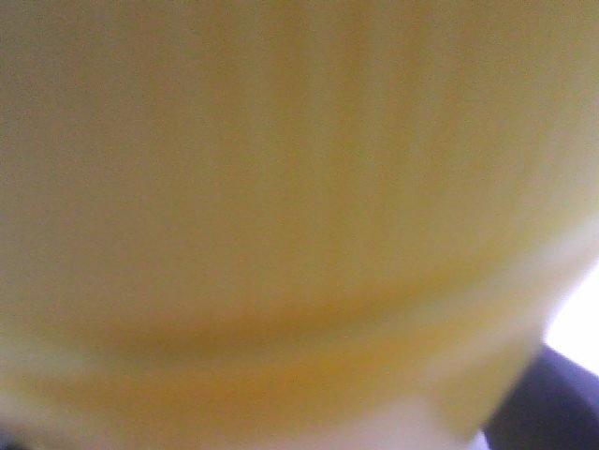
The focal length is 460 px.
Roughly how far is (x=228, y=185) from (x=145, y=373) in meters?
0.048

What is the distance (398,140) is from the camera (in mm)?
119

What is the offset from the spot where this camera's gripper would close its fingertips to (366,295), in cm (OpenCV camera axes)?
(1.7, -0.9, 1.6)

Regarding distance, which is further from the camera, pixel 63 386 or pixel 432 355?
pixel 432 355

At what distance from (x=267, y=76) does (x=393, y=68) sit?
3.0cm

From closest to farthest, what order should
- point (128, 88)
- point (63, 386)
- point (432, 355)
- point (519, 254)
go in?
point (63, 386) < point (128, 88) < point (432, 355) < point (519, 254)

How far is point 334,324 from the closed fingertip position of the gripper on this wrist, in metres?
0.016

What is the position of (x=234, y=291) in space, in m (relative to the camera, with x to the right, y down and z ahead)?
(-0.017, 0.020, 0.123)

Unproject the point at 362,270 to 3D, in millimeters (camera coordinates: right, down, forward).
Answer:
(19, 16, 132)

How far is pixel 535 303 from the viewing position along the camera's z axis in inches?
6.09

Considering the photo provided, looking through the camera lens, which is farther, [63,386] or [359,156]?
[359,156]

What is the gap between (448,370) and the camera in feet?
0.375

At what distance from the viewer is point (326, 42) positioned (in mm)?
103

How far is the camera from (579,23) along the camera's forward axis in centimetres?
10.9

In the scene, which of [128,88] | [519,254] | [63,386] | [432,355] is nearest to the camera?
[63,386]

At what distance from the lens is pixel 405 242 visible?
0.133 m

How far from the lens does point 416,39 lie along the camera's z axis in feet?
0.347

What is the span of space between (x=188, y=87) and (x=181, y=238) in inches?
1.48

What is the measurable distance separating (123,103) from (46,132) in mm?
18

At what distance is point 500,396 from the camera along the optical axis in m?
0.096

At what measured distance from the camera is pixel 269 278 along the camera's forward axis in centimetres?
12.6

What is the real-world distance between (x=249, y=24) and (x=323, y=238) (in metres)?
0.057

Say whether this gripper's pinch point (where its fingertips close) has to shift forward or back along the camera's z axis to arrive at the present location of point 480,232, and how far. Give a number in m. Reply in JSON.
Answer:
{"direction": "forward", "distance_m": 0.023}

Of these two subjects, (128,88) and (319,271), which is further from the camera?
(319,271)

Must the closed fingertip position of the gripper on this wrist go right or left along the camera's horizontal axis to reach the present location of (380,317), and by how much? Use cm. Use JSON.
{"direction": "right", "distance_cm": 2.1}

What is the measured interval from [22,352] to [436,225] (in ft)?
0.363

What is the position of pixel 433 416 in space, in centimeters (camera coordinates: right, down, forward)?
(3.1, 4.5, 10.4)
